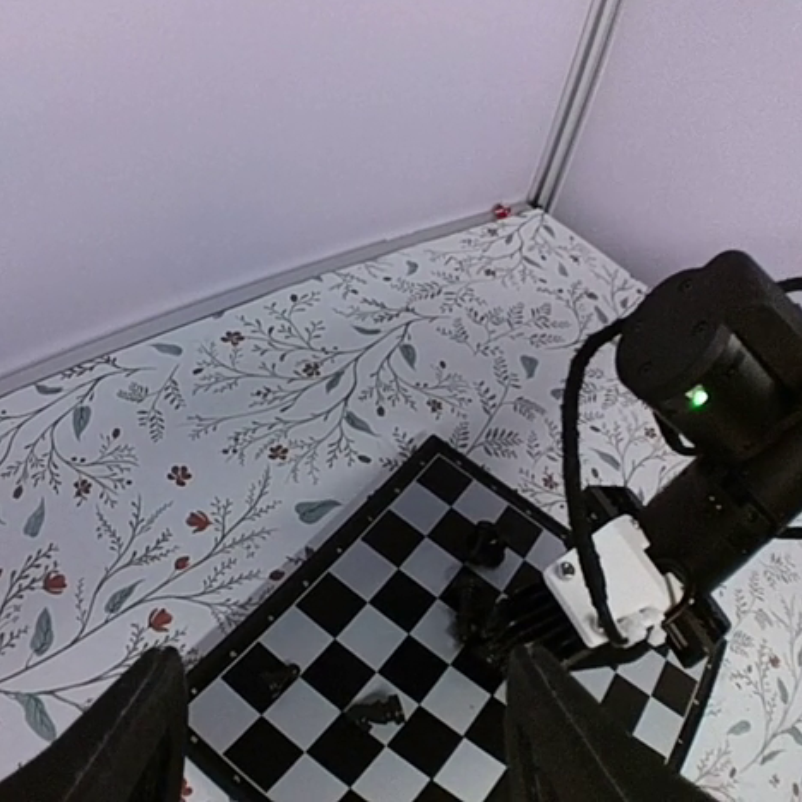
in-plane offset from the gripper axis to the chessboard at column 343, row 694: 0.1 cm left, 19.9 cm down
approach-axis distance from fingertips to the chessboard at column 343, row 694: 13.1 cm
